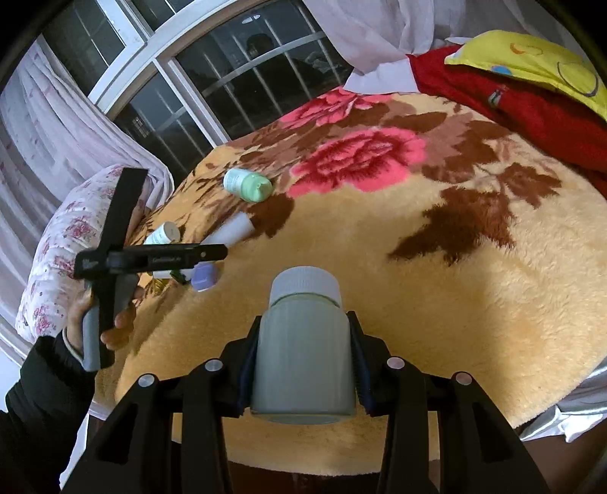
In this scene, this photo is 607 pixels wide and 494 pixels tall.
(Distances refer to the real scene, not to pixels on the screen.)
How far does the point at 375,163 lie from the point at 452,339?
245 mm

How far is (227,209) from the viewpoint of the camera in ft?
1.221

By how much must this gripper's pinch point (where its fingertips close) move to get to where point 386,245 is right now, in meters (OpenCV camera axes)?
(0.059, -0.050, 0.038)

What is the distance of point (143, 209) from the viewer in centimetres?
64.8

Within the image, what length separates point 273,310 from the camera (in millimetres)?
97

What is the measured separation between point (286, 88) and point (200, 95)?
271mm

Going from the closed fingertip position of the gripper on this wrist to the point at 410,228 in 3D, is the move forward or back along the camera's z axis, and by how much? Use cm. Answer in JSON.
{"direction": "forward", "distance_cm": 3.8}

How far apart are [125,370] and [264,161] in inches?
17.66

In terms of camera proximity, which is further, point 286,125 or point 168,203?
point 168,203

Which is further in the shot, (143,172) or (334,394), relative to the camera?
(143,172)

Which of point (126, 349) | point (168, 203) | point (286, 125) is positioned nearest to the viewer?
point (126, 349)

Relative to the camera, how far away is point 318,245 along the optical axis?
22.1cm

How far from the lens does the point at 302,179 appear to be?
0.325 metres

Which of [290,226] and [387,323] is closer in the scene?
[387,323]

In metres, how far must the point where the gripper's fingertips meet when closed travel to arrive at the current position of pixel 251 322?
0.067

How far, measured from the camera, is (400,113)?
338 mm

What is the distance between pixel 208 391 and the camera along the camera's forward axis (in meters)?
0.062

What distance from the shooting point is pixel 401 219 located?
18.1cm

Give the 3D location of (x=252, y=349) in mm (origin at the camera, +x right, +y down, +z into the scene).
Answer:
(-22, 35, 89)

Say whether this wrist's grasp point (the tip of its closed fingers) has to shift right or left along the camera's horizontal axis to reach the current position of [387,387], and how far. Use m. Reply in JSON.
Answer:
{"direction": "right", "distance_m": 0.027}

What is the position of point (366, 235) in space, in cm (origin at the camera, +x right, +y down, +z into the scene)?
(5.0, -2.3, 18.9)

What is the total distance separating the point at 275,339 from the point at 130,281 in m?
0.198

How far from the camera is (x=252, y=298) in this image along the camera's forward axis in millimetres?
202

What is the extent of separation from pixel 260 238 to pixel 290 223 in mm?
44

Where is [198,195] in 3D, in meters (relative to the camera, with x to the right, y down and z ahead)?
(-0.258, -0.164, 0.506)

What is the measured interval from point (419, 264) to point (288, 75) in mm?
726

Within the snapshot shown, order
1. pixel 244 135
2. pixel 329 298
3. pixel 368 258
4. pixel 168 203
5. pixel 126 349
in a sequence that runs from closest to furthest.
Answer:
pixel 329 298
pixel 368 258
pixel 126 349
pixel 168 203
pixel 244 135
